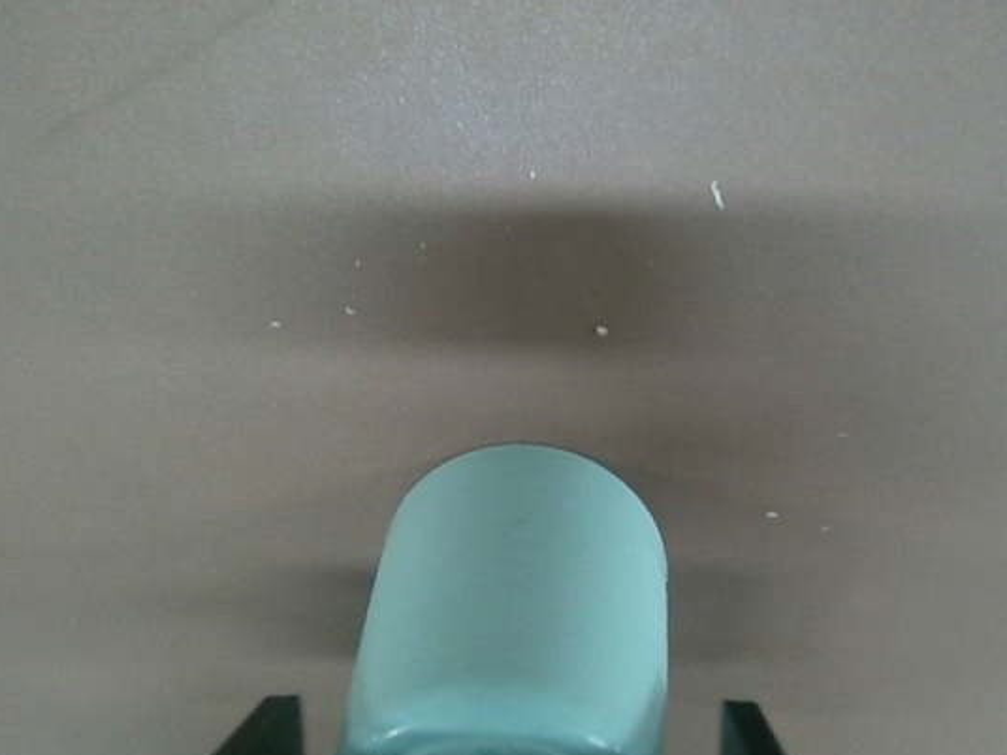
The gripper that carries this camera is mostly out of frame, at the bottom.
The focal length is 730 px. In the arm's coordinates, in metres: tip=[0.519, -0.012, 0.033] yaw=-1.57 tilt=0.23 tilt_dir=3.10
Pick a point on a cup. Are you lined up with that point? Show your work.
Cup: at (505, 688)
Where the gripper would land: (527, 623)
Offset right in the image ≈ 0.002 m
Offset up in the image ≈ 0.040 m (measured parallel to the ground, though from here the point appears below the landing spot)
Image right, in the arm's axes = (cos(yaw), sin(yaw)) = (cos(-1.57), sin(-1.57)) = (0.001, -1.000)
Image up, in the arm's axes = (-sin(yaw), cos(yaw)) = (1.000, 0.001)
Move = offset right · image right + offset up · image up = 0.002 · (0.001, -1.000) + 0.040 · (1.000, 0.001) = (0.040, -0.002) m
Target = tip + move = (0.519, -0.012) + (0.040, -0.002) = (0.559, -0.014) m
Length of the move = √(0.040² + (-0.002)²) = 0.040 m
Lined up (within 0.02 m)? 0.040 ≥ 0.02, so no
